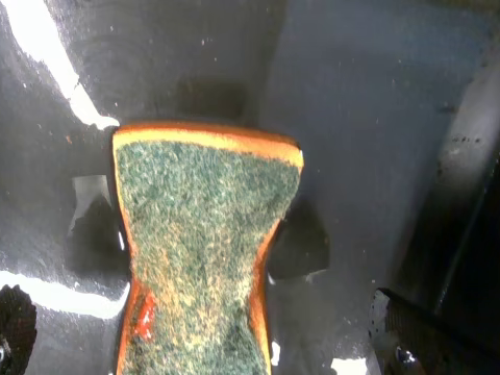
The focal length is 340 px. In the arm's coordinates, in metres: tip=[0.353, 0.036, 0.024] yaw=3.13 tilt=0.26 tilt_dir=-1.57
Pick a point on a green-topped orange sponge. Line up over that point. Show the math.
Green-topped orange sponge: at (201, 250)
Going straight down, the gripper lands at: (199, 298)
Gap right in the picture ≈ 0.001 m
Gap up in the picture ≈ 0.015 m
Picture right, in the arm's axes = (cos(yaw), sin(yaw)) = (cos(3.13), sin(3.13)) = (-1.000, 0.012)
Picture up, in the arm's axes = (-sin(yaw), cos(yaw)) = (-0.012, -1.000)
Move = gap right * picture right + gap up * picture up = 0.001 * (-1.000, 0.012) + 0.015 * (-0.012, -1.000) = (-0.001, -0.015) m
New position = tip + move = (0.353, 0.036) + (-0.001, -0.015) = (0.352, 0.021) m
Distance to move = sqrt((-0.001)^2 + (-0.015)^2) = 0.015 m
Lined up already (within 0.02 m)? 0.015 < 0.02, so yes
